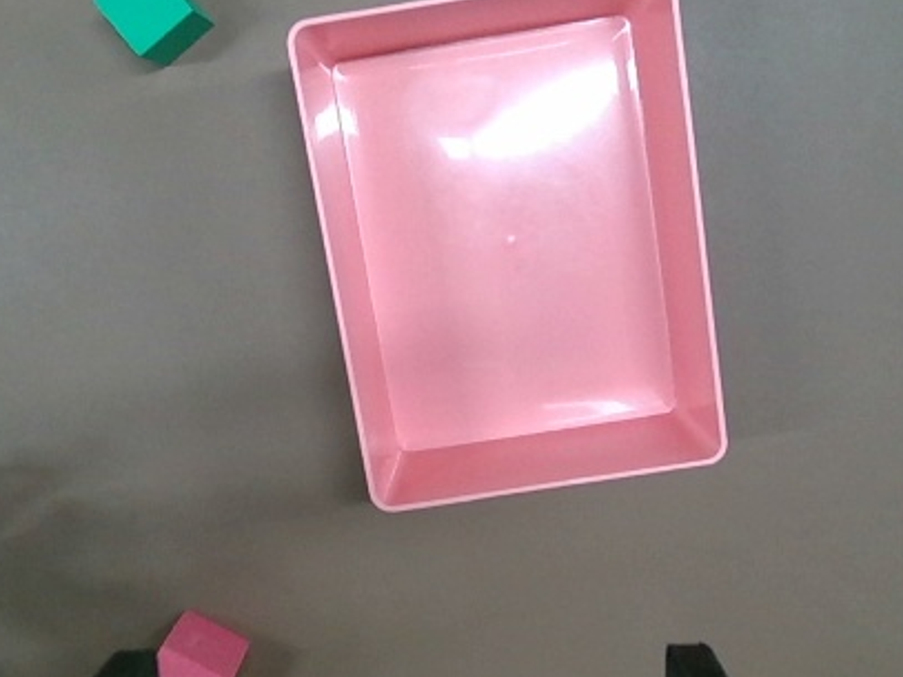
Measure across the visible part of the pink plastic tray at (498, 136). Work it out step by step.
Actual size ≈ 24.3 cm
Edge pixels: (331, 270), (699, 210)
Apparent size = √((699 − 331)² + (270 − 210)²) = 373 px
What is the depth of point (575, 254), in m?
0.643
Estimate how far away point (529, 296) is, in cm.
65.0
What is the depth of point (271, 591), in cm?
69.9
